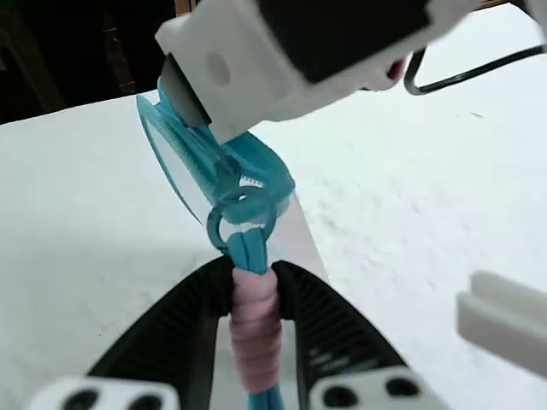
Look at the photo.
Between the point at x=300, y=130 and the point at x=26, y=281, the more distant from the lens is the point at x=300, y=130.
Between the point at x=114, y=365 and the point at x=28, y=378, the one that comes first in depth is the point at x=114, y=365.
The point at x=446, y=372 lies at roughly 31 cm from the camera.
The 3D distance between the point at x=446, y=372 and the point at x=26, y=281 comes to 34 cm.
